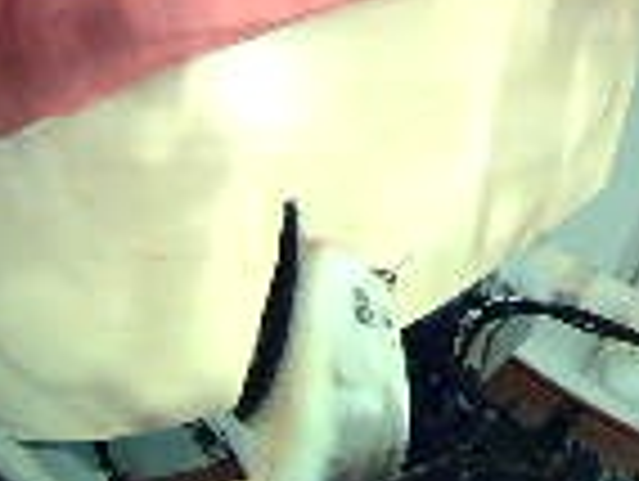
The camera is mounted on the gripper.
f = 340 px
Estimate the true distance between the spot at pixel [267, 258] and the spot at pixel [636, 11].
Approximately 70.0 cm.
i need the depth for the spot at pixel [560, 33]
Close to 26.2 cm.
Tell me the distance from the viewpoint to the spot at pixel [366, 195].
I'd estimate 26.6 cm.
Camera-to-spot at pixel [335, 47] range?
I'd say 18.2 cm.
Distance of the spot at pixel [267, 258] from the lens?
That's 25.5 cm.
Check whether the distance from the camera to the spot at pixel [636, 11] exceeds 14 cm.
yes
